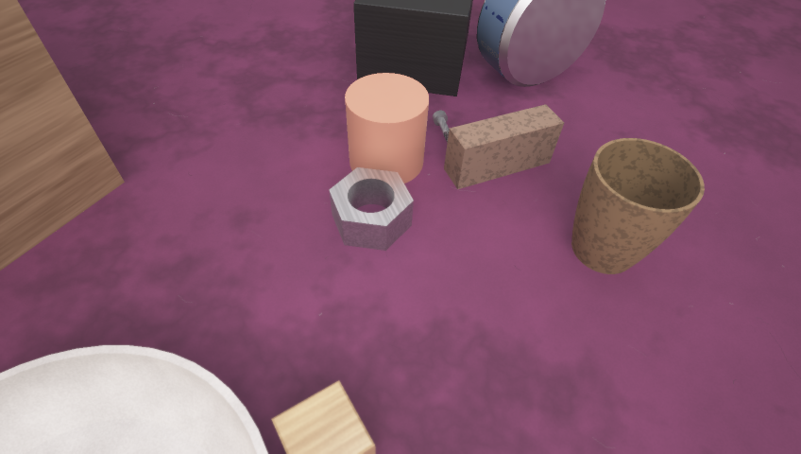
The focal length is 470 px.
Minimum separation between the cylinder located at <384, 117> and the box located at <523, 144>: 1.3 cm
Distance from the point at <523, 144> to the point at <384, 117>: 8.3 cm
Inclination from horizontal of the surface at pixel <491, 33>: 89°
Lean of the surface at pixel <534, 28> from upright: 0°
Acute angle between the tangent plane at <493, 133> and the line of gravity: 89°
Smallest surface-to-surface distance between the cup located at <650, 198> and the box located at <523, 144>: 4.4 cm
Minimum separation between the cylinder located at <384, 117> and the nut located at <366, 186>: 0.8 cm
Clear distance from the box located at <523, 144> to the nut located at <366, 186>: 3.6 cm
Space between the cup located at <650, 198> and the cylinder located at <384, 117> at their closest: 8.8 cm
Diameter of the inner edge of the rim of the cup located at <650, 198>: 4.4 cm
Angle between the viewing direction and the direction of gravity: 40°
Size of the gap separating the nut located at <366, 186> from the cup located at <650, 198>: 8.1 cm
